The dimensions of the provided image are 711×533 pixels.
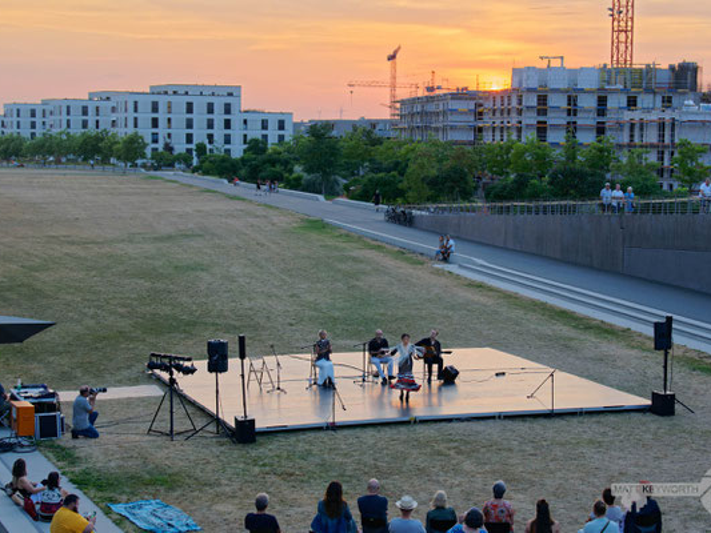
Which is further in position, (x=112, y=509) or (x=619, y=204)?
(x=619, y=204)

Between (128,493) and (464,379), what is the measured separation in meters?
8.89

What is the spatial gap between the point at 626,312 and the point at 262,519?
21251 millimetres

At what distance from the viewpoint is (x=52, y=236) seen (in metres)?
45.3

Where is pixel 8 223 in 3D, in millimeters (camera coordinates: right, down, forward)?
(-18149, -2269, 49930)

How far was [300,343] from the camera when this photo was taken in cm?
2463

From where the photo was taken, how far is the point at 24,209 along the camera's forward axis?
56986mm

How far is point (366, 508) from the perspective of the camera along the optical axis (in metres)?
10.6

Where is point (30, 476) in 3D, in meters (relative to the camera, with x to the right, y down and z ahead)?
(-4.76, 3.08, 13.96)

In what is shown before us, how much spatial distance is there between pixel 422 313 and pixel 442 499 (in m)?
18.6

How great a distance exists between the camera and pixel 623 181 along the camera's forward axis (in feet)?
242

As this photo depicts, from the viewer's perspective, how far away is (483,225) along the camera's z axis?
4448cm

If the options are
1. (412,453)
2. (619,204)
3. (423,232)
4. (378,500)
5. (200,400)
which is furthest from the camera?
(423,232)

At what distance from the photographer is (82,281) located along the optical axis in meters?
33.3

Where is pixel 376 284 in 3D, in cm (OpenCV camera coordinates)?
(76, 64, 3384)

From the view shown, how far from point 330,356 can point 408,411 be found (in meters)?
3.44

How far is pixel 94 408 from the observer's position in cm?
1773

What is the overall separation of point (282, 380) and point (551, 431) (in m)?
5.89

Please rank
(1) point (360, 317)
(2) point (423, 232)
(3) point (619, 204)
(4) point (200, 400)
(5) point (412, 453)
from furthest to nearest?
(2) point (423, 232) → (3) point (619, 204) → (1) point (360, 317) → (4) point (200, 400) → (5) point (412, 453)

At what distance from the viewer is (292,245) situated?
42640 mm

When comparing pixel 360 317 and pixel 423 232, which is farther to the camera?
pixel 423 232

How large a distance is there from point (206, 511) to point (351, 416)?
4904mm

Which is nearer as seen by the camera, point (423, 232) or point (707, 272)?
point (707, 272)
